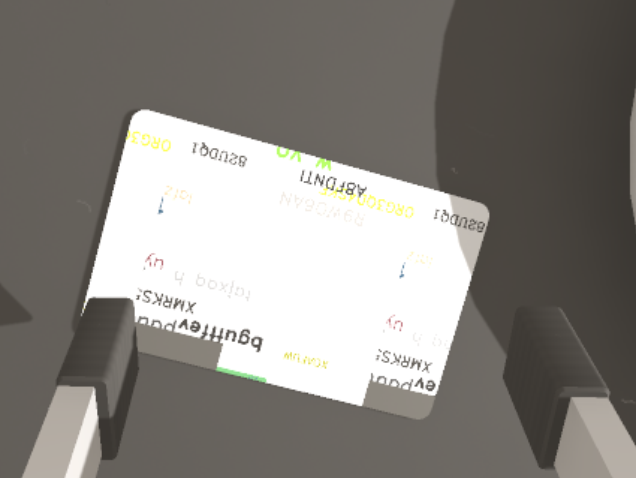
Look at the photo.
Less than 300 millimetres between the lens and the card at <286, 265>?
yes
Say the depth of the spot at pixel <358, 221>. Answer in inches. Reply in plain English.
The range from the camera to the spot at pixel <358, 221> is 7.2 inches.
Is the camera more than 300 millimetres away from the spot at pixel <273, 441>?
no
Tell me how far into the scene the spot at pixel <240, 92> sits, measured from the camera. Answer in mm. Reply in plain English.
The estimated depth of the spot at pixel <240, 92> from the camera is 177 millimetres.
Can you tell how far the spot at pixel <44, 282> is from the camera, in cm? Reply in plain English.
The distance between the lens and the spot at pixel <44, 282> is 17.5 centimetres.
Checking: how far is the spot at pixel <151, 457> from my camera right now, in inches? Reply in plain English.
From where the picture was taken, the spot at pixel <151, 457> is about 7.2 inches away.
